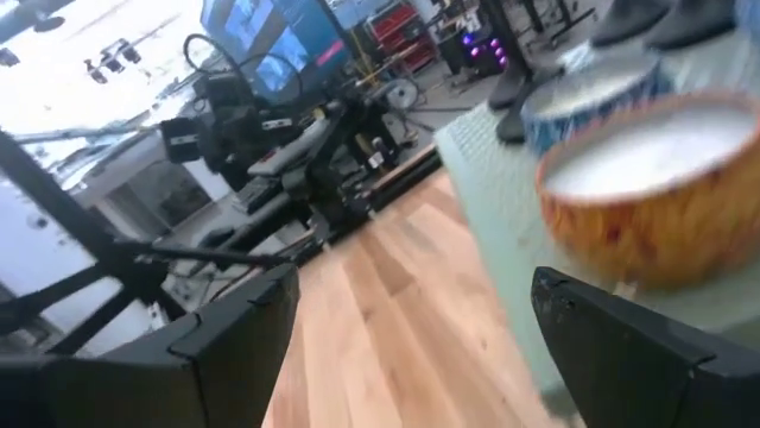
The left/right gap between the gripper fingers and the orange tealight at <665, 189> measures 6.0 cm right.
